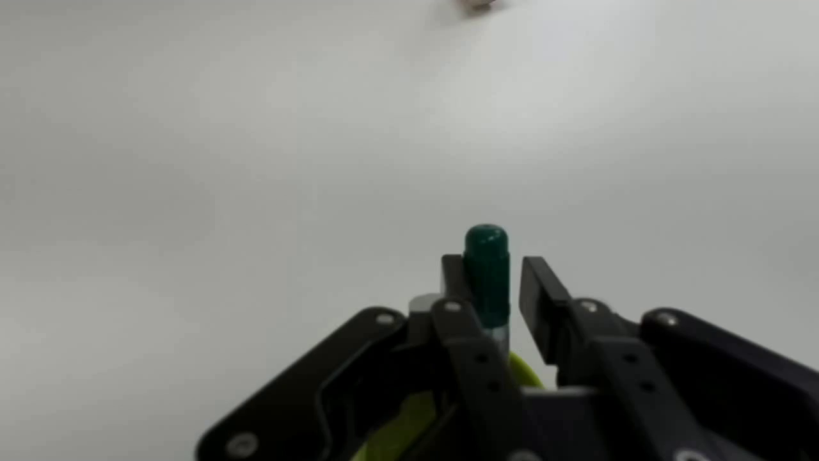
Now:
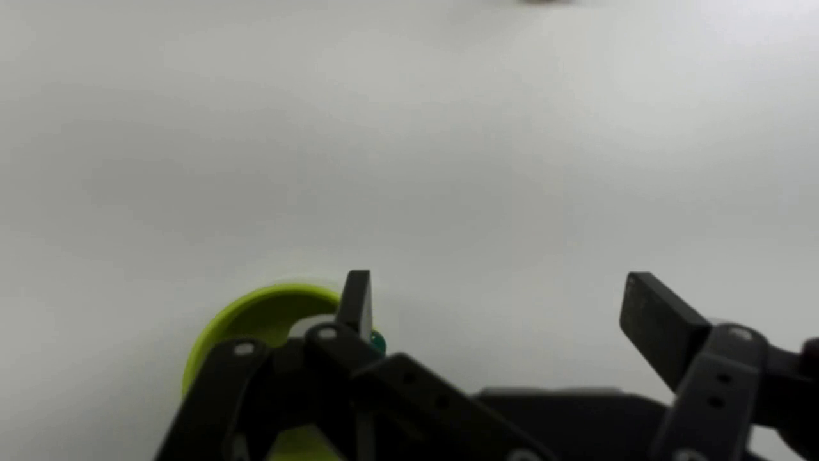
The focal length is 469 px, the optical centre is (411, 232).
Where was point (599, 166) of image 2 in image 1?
[588, 141]
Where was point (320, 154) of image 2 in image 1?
[345, 215]
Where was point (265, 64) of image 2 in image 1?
[257, 144]
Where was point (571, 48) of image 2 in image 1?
[524, 46]
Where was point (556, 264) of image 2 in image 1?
[591, 242]
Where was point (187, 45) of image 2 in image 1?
[168, 149]
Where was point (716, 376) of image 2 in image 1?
on the gripper
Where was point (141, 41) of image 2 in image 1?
[117, 161]
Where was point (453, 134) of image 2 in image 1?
[458, 154]
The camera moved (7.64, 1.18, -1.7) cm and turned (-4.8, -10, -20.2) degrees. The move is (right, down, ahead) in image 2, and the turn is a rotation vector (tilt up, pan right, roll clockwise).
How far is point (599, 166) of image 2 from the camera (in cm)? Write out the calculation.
Match in image 1: (588, 141)
Lens distortion: small
Corrected for the turn = (588, 141) rotated by (4.8, 10, 20.2) degrees = (722, 180)
Parallax in x = 722 - 599 = 123 px
Pixels from centre = 722 - 411 = 311 px
Depth = (focal length × move right - pixels from centre × move ahead) / parallax = (469 × 7.64 - 311 × (-1.7)) / 123 = (3583.16 - (-528.7)) / 123 = 4111.86 / 123 = 33.4 cm
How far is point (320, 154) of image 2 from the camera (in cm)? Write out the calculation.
Match in image 1: (345, 215)
Lens distortion: small
Corrected for the turn = (345, 215) rotated by (4.8, 10, 20.2) degrees = (442, 169)
Parallax in x = 442 - 320 = 122 px
Pixels from centre = 442 - 411 = 31 px
Depth = (focal length × move right - pixels from centre × move ahead) / parallax = (469 × 7.64 - 31 × (-1.7)) / 122 = (3583.16 - (-52.7)) / 122 = 3635.86 / 122 = 29.8 cm
